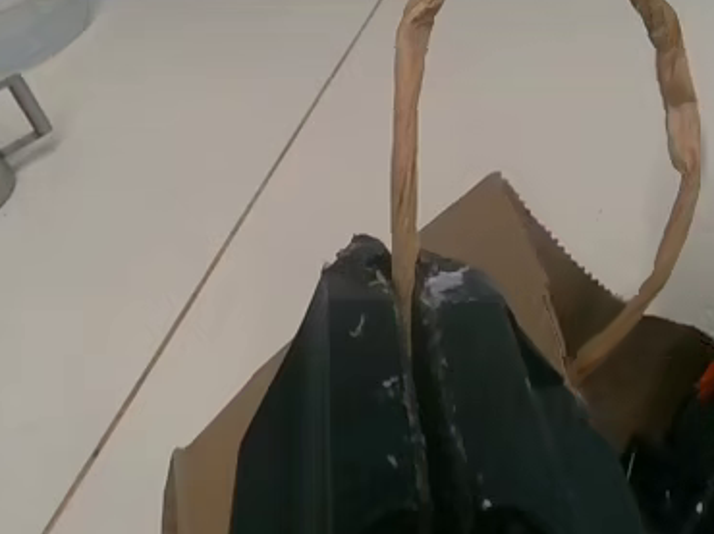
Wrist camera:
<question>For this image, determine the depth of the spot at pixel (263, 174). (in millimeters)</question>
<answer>approximately 460 millimeters</answer>
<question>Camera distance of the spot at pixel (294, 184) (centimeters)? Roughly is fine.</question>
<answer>approximately 44 centimeters</answer>
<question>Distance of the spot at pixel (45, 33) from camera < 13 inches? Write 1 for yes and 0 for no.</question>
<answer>0</answer>
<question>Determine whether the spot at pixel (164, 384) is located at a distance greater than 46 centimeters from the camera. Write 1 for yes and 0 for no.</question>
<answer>0</answer>
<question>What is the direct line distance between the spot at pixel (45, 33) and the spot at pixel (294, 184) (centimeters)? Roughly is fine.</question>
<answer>approximately 34 centimeters</answer>
